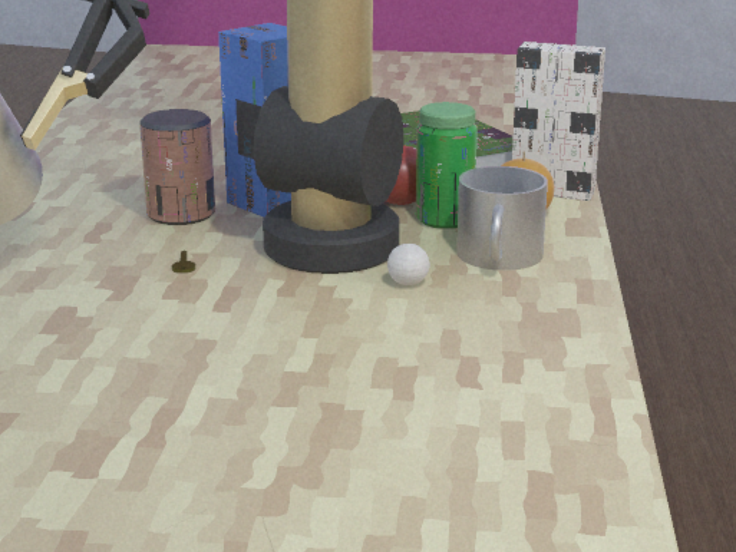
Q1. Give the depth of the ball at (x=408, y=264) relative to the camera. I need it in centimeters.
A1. 110

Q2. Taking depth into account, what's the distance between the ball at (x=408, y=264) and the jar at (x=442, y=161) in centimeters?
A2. 17

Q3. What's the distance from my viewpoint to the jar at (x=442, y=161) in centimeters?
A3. 122

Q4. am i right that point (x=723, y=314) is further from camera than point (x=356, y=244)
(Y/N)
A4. Y.

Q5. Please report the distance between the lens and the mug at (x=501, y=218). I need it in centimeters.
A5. 110

